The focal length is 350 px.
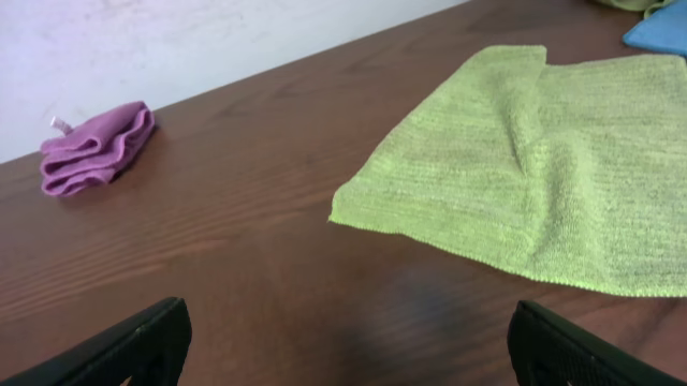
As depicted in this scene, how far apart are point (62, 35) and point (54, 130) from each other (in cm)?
15.5

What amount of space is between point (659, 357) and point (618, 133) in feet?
0.667

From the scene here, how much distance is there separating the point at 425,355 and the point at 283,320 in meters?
0.102

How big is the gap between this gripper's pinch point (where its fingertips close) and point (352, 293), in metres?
0.166

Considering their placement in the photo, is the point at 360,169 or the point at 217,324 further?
the point at 360,169

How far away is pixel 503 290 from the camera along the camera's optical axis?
0.764ft

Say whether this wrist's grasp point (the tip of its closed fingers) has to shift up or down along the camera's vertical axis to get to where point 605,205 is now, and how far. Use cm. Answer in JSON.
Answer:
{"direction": "up", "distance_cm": 2.5}

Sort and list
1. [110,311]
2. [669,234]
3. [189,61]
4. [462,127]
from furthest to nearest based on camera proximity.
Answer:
[189,61], [462,127], [110,311], [669,234]

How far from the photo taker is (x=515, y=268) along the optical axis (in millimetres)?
239

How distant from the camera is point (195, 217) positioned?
0.355 metres

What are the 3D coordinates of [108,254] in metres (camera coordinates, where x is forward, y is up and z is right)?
(0.342, -0.060, -0.235)

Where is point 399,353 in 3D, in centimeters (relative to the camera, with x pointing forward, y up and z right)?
(21.9, -10.1, 3.4)

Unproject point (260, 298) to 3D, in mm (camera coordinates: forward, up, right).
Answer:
(270, -81, -66)

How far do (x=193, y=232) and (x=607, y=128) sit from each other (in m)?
0.402

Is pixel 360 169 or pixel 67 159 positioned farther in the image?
pixel 67 159

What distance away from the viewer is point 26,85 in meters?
0.497

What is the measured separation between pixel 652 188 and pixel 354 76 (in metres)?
0.363

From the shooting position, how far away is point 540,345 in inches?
3.16

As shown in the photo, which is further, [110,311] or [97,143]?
[97,143]

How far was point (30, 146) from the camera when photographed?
0.549 m

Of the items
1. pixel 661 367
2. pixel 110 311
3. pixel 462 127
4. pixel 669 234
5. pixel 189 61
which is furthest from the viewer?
pixel 189 61

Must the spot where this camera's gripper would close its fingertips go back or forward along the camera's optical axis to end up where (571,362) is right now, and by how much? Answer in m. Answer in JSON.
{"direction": "back", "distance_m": 0.026}

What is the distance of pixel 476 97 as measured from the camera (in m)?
0.398

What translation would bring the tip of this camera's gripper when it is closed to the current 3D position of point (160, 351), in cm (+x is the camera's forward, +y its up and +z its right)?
(-1.3, -0.4, -4.3)

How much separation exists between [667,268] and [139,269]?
0.407m

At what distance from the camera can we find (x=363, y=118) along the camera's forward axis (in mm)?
416

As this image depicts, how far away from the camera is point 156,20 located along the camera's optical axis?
1.633ft
